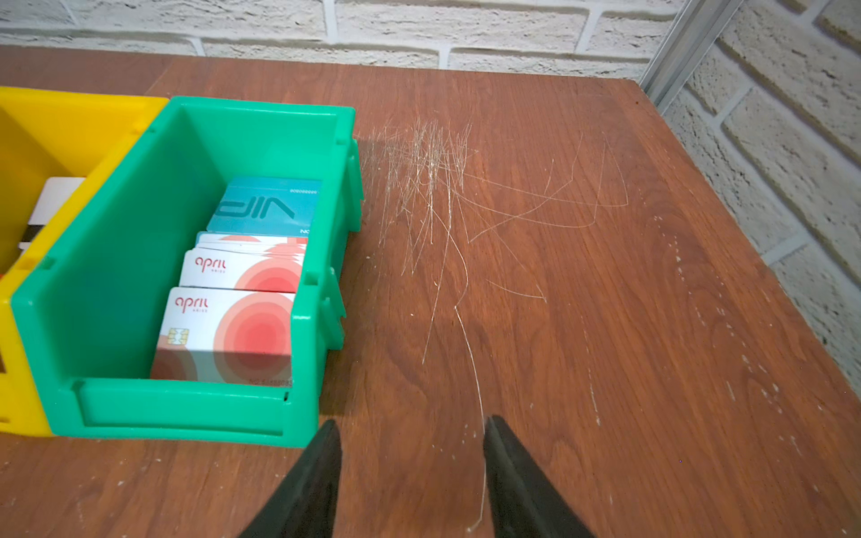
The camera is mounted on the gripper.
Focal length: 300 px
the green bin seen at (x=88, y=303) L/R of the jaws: left
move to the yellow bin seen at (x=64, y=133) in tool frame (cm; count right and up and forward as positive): (-24.9, 7.1, 16.1)
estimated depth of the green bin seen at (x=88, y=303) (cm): 13.5
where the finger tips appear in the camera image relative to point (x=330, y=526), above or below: above
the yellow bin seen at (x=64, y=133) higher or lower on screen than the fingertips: higher
